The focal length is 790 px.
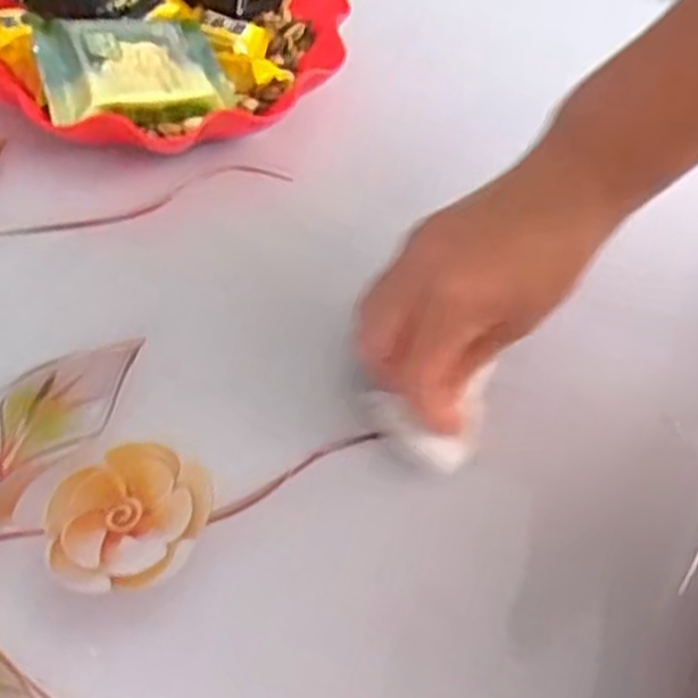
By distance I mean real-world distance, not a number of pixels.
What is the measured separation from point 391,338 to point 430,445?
0.060 metres

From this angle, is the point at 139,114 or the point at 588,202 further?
the point at 139,114

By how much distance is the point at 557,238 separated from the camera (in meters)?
0.330

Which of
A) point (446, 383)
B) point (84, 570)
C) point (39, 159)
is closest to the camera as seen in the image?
point (84, 570)

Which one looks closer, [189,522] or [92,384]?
[189,522]

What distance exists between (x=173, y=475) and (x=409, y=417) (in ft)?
0.372

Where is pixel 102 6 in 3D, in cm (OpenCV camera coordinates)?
(-14.5, -20.0, 48.5)

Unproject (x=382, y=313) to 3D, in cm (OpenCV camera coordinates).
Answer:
(1.5, -1.5, 34.8)

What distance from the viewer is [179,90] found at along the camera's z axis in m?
0.467

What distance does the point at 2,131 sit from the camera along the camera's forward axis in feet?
1.563

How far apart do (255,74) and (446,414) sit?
257mm

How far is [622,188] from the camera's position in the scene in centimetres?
33.0

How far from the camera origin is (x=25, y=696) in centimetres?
29.3

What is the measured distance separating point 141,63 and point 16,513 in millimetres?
272

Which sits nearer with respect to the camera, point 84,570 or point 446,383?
point 84,570

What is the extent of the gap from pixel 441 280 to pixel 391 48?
34.5 centimetres

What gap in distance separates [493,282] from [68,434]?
0.669 ft

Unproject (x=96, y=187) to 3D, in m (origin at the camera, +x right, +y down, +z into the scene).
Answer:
(-0.142, -0.090, 0.453)

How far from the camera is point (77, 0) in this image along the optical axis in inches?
19.10

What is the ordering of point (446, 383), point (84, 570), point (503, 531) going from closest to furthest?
point (84, 570) → point (446, 383) → point (503, 531)

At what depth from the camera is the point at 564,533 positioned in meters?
0.565

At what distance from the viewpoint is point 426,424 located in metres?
0.373

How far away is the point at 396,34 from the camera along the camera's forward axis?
0.624 meters
